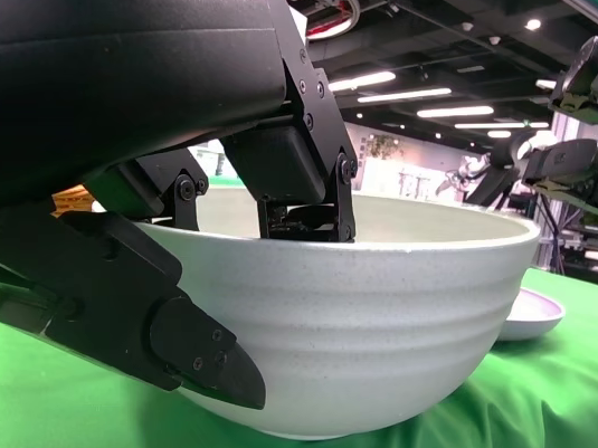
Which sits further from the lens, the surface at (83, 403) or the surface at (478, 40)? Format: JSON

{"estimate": "surface at (478, 40)"}

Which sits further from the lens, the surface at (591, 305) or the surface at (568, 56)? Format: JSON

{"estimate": "surface at (568, 56)"}

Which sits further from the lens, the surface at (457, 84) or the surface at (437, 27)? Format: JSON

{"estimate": "surface at (457, 84)"}

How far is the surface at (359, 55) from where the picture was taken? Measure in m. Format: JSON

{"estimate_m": 5.87}

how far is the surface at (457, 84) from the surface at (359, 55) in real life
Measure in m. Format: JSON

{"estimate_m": 1.40}

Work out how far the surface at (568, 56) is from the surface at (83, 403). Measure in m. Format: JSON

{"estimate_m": 6.04}

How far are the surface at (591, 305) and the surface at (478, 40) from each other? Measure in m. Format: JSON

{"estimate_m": 5.27}

